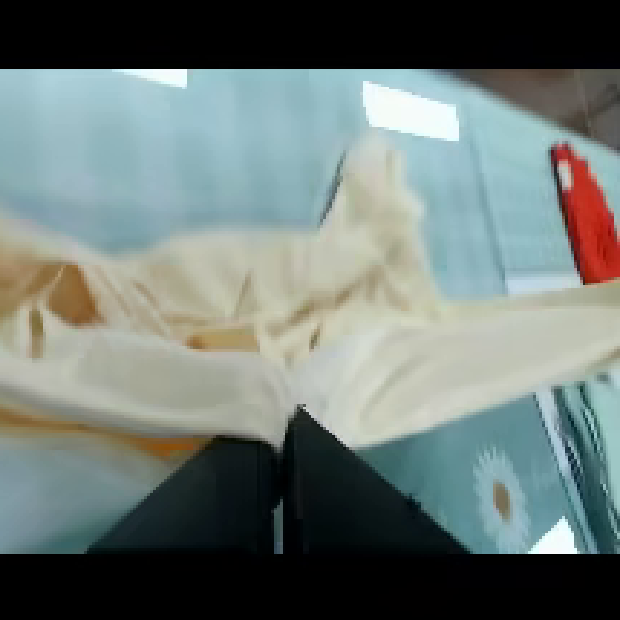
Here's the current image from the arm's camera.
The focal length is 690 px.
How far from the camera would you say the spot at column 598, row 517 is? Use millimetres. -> 922 millimetres
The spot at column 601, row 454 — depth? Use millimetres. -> 934 millimetres
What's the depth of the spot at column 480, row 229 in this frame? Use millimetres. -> 841 millimetres
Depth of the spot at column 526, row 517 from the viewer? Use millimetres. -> 784 millimetres
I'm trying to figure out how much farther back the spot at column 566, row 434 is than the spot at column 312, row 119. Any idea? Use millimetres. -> 262 millimetres
